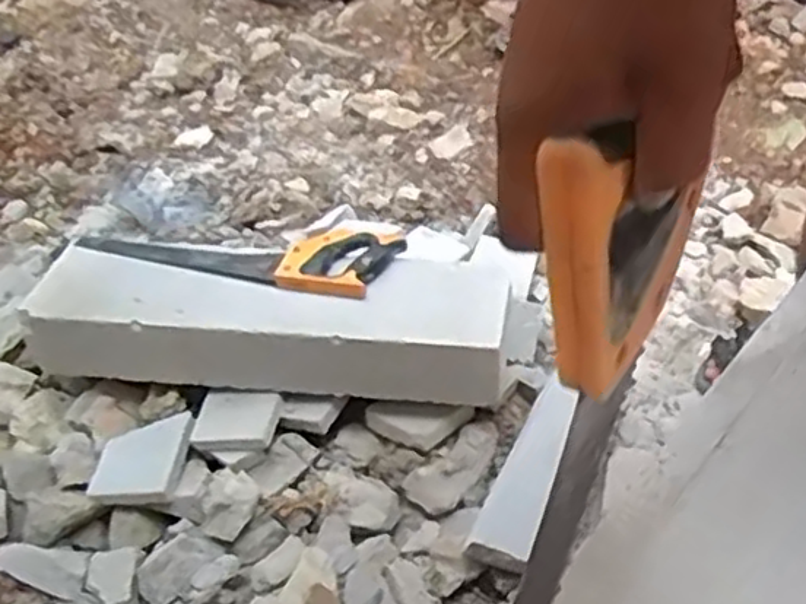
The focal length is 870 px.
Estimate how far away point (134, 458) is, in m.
1.05
